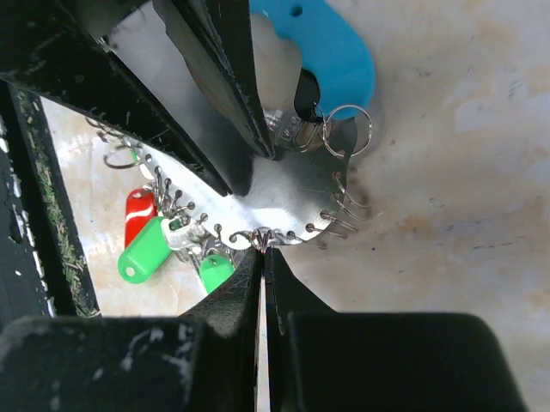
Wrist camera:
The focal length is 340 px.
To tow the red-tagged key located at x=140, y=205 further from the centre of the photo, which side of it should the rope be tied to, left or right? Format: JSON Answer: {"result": "left"}
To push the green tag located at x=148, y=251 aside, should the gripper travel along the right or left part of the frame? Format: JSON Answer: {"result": "left"}
